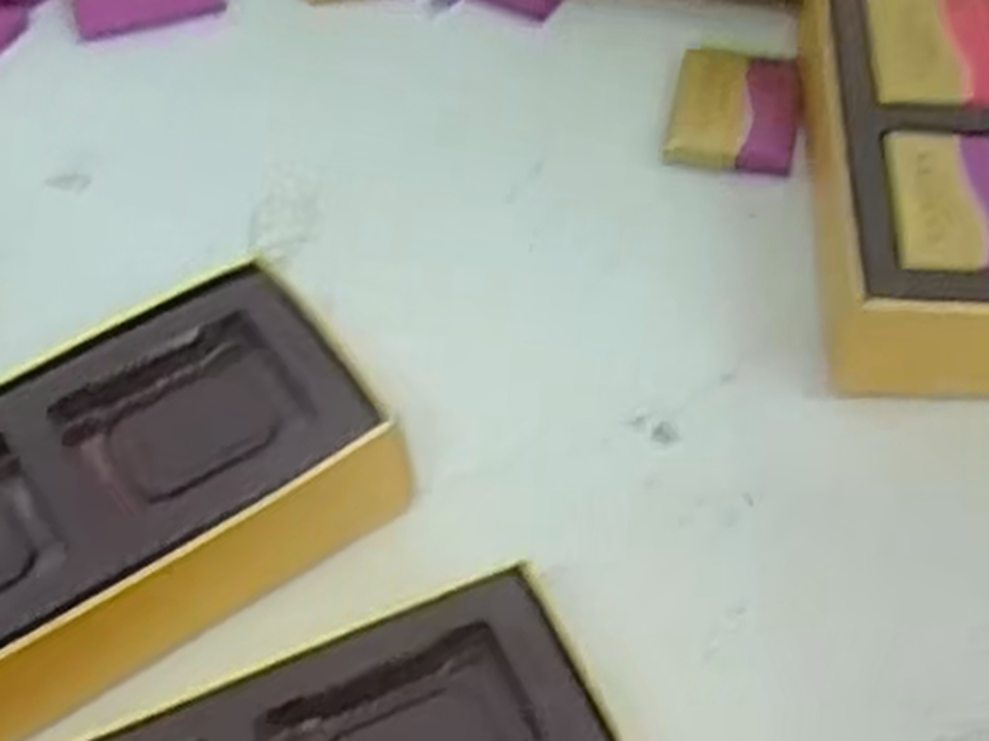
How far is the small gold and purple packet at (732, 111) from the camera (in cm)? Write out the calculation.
Edges: (671, 104), (799, 124)
True span ≈ 3.3 cm
Span in pixels = √((799 − 671)² + (124 − 104)²) = 130 px
Focal length ≈ 1340 px
Distance = focal length × true span ÷ span in pixels = 1340 × 3.3 ÷ 130 = 34.0 cm
